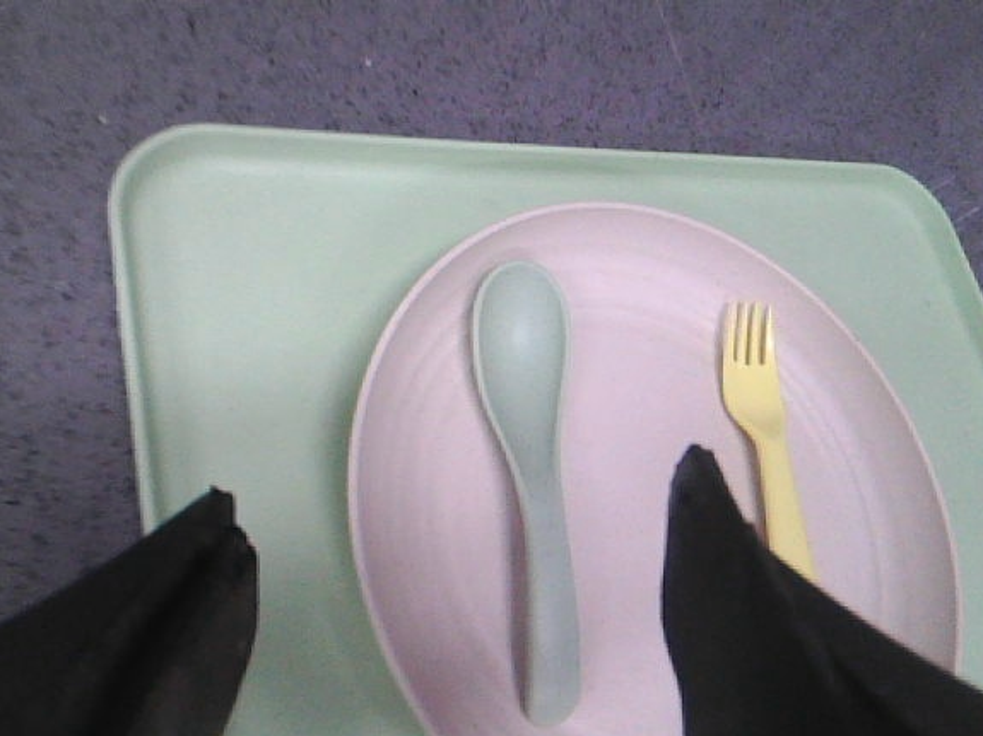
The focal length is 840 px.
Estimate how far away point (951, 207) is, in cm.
44.5
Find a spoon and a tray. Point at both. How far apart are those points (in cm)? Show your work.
Spoon: at (518, 320), depth ≈ 28.3 cm
Tray: at (270, 246), depth ≈ 28.2 cm
Offset in the image plane ≈ 8.7 cm
Depth offset = 28.3 − 28.2 = 0.1 cm
Straight-line distance = √(offset in the image plane² + depth offset²) = √(8.7² + 0.1²) = 8.7 cm
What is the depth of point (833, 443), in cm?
33.9
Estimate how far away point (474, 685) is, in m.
0.24
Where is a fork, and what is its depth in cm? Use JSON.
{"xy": [749, 368], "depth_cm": 33.7}
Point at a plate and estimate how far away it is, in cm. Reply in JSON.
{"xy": [647, 277], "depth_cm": 33.2}
